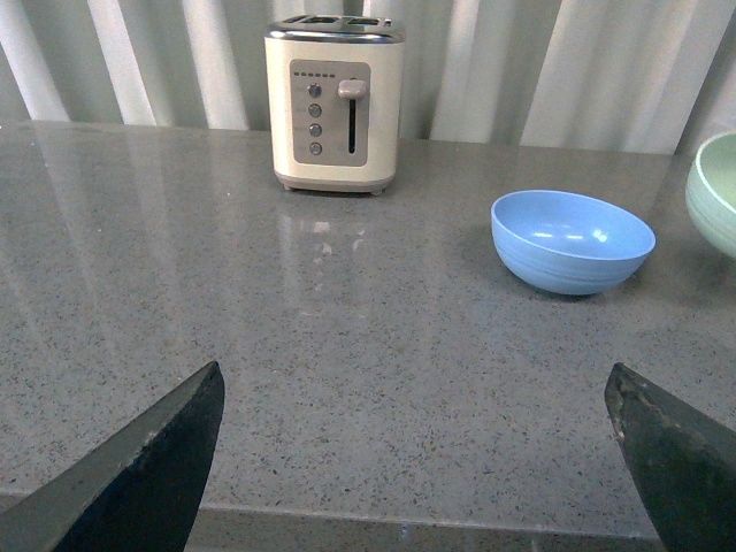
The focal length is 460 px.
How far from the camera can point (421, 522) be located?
0.734ft

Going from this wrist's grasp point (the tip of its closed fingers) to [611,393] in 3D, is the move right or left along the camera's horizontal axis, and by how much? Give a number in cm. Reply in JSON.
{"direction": "right", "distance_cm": 4.4}

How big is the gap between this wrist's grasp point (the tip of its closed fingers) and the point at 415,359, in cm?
22.4

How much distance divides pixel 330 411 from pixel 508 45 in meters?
0.677

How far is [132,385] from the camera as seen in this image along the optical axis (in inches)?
11.46

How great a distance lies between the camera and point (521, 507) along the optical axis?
0.231 metres

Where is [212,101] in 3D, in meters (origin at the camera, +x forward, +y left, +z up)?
(0.789, 0.269, 0.313)

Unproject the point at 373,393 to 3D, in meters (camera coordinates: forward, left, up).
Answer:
(0.293, -0.004, -0.071)

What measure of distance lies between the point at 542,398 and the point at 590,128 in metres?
0.648

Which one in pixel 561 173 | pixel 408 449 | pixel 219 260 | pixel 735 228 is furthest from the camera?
pixel 561 173

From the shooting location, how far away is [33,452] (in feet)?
0.815

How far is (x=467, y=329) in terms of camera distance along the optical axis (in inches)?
13.84

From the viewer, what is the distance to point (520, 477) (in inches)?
9.67

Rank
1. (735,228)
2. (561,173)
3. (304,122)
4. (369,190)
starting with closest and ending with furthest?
(735,228) < (304,122) < (369,190) < (561,173)

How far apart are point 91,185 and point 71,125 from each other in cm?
32.9

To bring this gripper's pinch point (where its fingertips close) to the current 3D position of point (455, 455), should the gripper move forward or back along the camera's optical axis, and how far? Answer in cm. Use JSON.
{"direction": "forward", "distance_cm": 15.4}

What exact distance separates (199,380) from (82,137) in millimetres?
832

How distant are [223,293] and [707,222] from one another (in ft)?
1.273

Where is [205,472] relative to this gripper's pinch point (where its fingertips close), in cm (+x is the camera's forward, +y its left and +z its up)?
(-1.1, 4.1, -1.6)

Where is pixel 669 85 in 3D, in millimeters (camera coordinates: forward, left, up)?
(719, -478, 312)

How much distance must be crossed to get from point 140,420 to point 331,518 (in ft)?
0.573

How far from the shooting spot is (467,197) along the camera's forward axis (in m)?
0.581

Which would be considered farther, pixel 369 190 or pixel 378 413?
pixel 369 190

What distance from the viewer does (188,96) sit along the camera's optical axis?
0.807 m

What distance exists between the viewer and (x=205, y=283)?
0.394 m

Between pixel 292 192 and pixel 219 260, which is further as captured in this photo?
pixel 292 192

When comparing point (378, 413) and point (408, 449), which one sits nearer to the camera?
point (408, 449)
